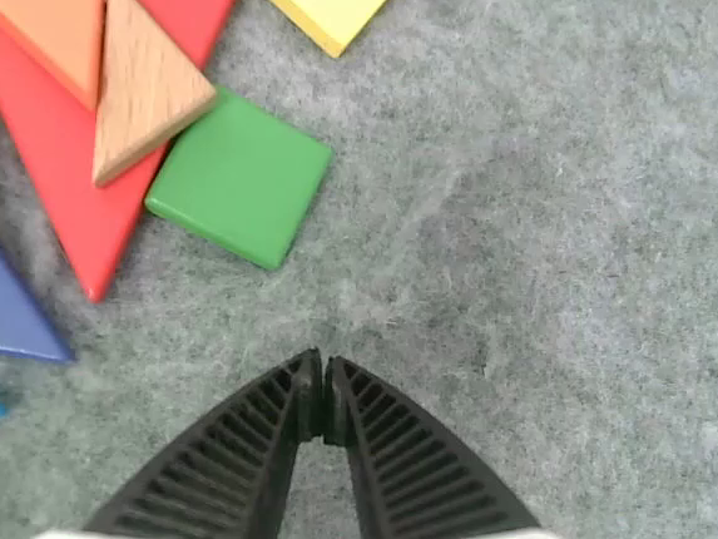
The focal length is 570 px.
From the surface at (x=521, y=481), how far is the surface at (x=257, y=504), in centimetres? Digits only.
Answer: 10.0
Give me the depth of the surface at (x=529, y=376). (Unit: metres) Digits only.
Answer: 0.165
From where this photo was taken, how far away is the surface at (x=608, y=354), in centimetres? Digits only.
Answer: 17.6
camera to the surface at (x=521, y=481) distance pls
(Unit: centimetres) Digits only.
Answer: 16.1
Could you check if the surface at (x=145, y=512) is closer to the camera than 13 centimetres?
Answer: yes
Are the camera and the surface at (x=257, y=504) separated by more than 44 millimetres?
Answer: yes
